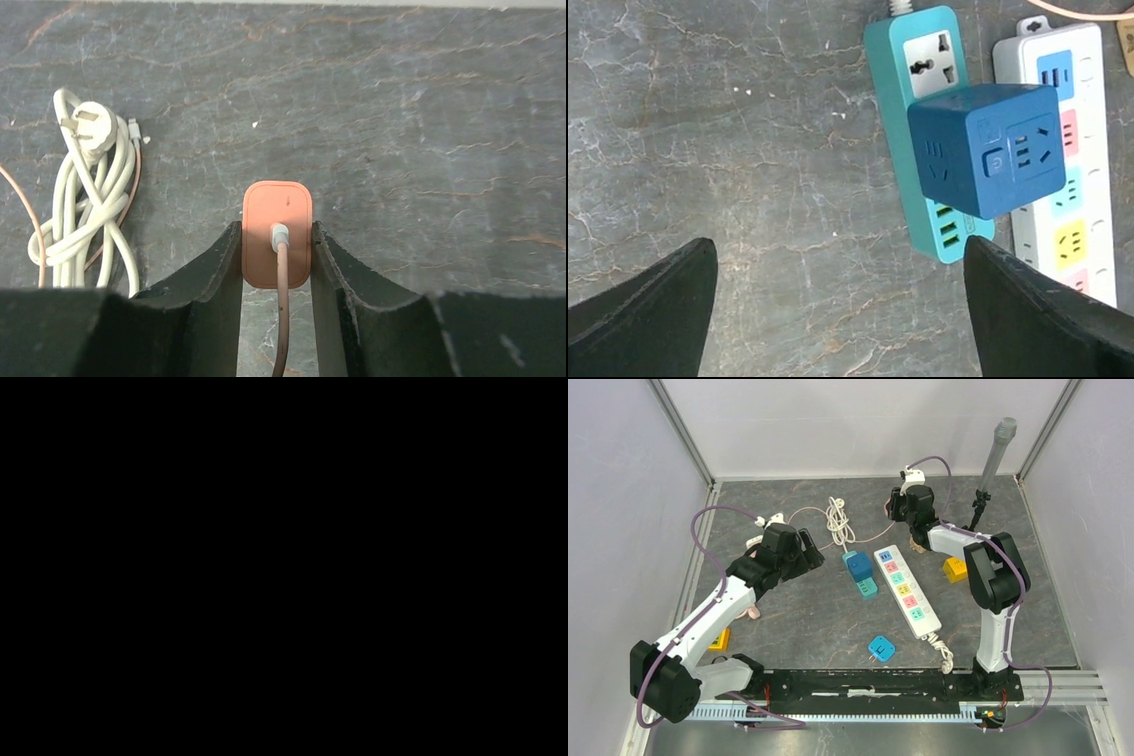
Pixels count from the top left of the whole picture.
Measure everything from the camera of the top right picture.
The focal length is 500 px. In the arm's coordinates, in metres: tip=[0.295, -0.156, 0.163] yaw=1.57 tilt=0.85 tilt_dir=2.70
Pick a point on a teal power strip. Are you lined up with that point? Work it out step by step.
Teal power strip: at (919, 58)
Where the gripper would land if lowered vertically: (723, 188)
Offset right in the image ≈ 0.110 m
Offset up in the image ≈ 0.073 m
Image right, in the arm's axes = (cos(yaw), sin(yaw)) = (cos(1.57), sin(1.57)) = (0.001, 1.000)
Image up, in the arm's axes = (-sin(yaw), cos(yaw)) = (-1.000, 0.001)
Move = offset right × image right + offset up × image up = 0.110 × (0.001, 1.000) + 0.073 × (-1.000, 0.001) = (-0.073, 0.110) m
Goal = tip + move = (0.295, -0.156) + (-0.073, 0.110) = (0.222, -0.046) m
Distance to move = √((-0.073)² + 0.110²) = 0.132 m
Lined up (within 0.02 m)? 0.132 ≥ 0.02, so no
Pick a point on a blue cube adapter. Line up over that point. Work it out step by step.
Blue cube adapter: at (982, 145)
Where the gripper would land if lowered vertically: (723, 188)
Offset right in the image ≈ 0.108 m
Offset up in the image ≈ 0.025 m
Image right, in the arm's axes = (cos(yaw), sin(yaw)) = (cos(1.57), sin(1.57)) = (0.001, 1.000)
Image up, in the arm's axes = (-sin(yaw), cos(yaw)) = (-1.000, 0.001)
Move = offset right × image right + offset up × image up = 0.108 × (0.001, 1.000) + 0.025 × (-1.000, 0.001) = (-0.025, 0.108) m
Goal = tip + move = (0.295, -0.156) + (-0.025, 0.108) = (0.270, -0.048) m
Distance to move = √((-0.025)² + 0.108²) = 0.111 m
Lined up before the move (within 0.02 m)? 0.111 ≥ 0.02, so no
